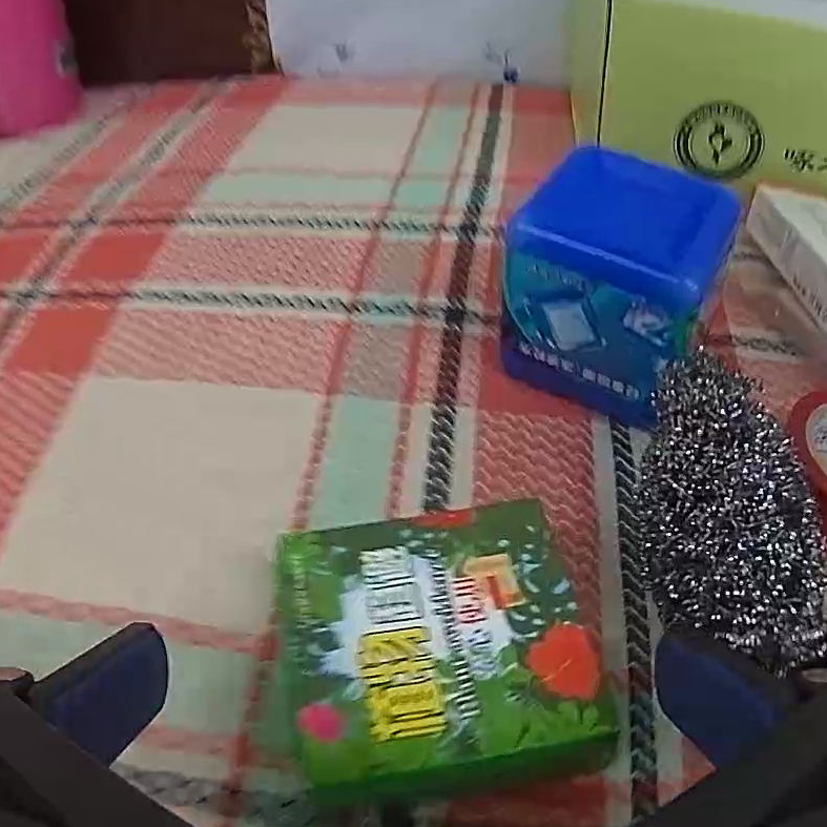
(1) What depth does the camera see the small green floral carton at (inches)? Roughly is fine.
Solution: ~6 inches
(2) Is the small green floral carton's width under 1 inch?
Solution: no
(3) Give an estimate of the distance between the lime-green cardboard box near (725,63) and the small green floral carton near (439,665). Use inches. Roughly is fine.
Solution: ~9 inches
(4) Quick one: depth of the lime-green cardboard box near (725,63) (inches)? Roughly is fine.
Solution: ~9 inches
